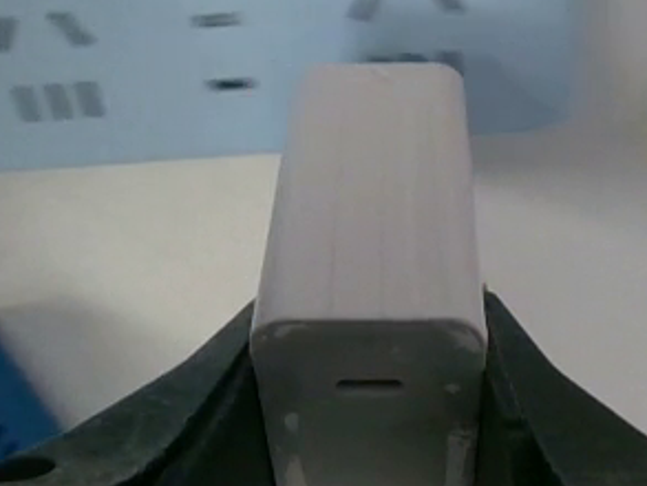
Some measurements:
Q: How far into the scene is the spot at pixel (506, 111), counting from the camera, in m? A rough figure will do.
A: Roughly 0.16 m.
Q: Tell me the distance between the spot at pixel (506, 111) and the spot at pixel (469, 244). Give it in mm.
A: Roughly 56 mm.
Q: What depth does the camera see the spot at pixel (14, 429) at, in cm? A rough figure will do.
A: Roughly 25 cm.
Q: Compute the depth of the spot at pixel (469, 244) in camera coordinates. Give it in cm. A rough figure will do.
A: Roughly 11 cm.
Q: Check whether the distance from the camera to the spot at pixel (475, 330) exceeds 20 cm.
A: No.
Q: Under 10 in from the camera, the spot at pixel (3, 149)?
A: Yes.
